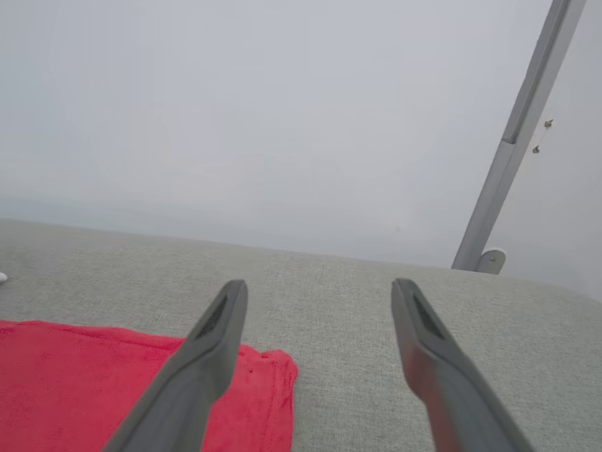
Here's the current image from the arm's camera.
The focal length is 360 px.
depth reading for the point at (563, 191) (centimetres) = 53.8
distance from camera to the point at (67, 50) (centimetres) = 43.5
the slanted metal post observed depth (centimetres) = 48.4
